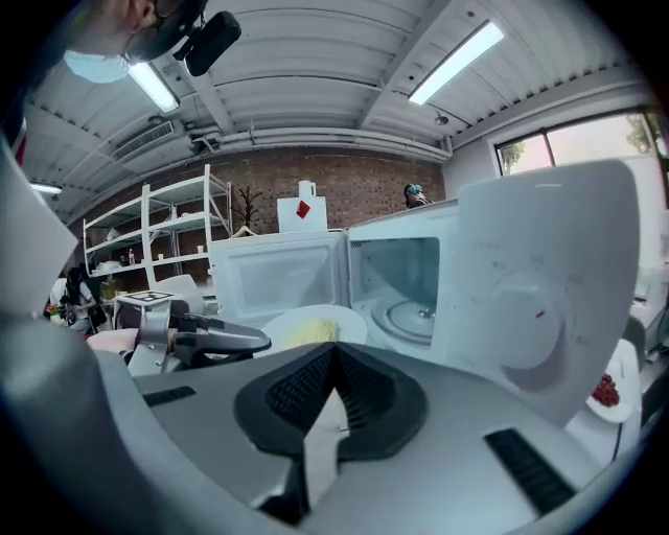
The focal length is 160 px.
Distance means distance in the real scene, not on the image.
the point at x=443, y=210–the point at x=368, y=205 distance: 2.33 metres
the point at x=368, y=205 distance from viewpoint: 2.24 metres
viewer distance to the point at x=202, y=283: 1.81 metres
